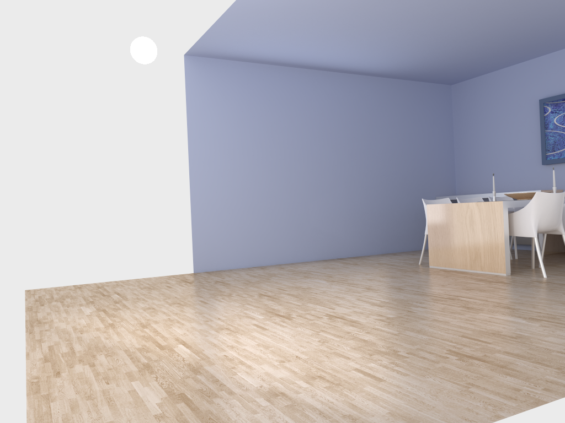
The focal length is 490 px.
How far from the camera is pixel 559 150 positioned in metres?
6.50

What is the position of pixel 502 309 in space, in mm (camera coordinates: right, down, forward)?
(1445, 647, 3215)

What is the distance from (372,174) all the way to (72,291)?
14.6 feet

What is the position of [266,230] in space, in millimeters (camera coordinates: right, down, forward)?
(-216, 253, 6507)

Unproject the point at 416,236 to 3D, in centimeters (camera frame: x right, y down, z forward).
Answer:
(212, 39, 774)

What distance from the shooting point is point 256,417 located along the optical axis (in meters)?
1.70

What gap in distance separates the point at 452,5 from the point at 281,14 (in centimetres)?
171

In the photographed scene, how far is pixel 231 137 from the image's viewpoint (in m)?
6.30

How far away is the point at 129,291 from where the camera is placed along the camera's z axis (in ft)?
15.6

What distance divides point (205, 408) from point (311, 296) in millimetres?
2315

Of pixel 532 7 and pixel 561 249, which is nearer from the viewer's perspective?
pixel 532 7

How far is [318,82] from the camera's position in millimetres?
6939

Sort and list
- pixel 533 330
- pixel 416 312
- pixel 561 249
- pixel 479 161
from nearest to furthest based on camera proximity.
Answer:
1. pixel 533 330
2. pixel 416 312
3. pixel 561 249
4. pixel 479 161

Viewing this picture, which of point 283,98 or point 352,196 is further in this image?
point 352,196

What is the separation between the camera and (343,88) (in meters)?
7.14

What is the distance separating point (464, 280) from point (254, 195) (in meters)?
2.94

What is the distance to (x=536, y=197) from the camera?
4556mm

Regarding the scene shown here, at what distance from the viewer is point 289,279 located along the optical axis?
200 inches

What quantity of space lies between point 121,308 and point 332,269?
2656 mm

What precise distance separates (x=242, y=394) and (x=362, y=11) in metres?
4.19

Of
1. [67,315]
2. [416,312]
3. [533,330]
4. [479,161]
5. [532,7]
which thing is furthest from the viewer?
[479,161]

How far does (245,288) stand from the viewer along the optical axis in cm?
462

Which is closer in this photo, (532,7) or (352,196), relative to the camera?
(532,7)
